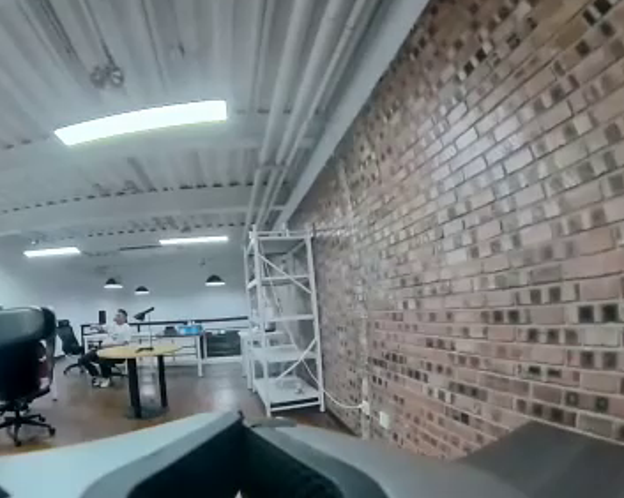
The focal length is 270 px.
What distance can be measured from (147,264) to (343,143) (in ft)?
13.35

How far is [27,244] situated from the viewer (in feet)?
10.14

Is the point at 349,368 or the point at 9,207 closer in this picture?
the point at 349,368

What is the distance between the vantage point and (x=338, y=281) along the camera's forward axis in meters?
2.31

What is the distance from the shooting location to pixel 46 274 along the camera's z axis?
10.888 feet

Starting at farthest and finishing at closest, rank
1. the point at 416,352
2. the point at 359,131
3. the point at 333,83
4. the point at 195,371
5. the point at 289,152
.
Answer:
the point at 195,371
the point at 289,152
the point at 333,83
the point at 359,131
the point at 416,352

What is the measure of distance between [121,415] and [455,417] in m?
3.13

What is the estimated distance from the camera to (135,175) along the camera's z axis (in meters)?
3.01

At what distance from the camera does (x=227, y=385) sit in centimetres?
345.1

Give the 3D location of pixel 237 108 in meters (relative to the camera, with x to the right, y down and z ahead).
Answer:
(-0.653, -1.374, 2.375)

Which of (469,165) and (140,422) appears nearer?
(469,165)

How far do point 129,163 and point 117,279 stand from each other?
8.152 feet

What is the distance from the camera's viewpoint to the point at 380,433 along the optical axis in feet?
5.16

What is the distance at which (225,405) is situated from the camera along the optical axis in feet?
8.96

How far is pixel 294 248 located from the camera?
3.35 m

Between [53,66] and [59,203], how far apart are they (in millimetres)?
2815

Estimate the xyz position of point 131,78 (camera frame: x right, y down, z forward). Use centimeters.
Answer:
(-134.7, -144.5, 165.2)

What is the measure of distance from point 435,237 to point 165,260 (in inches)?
179.40

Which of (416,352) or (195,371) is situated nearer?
(416,352)

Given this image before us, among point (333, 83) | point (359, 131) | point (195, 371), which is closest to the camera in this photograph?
point (359, 131)

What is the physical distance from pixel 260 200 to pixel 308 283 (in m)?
1.47

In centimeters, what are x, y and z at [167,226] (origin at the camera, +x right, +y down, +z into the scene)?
(-255.9, -45.0, 428.7)

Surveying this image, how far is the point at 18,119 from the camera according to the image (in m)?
1.42
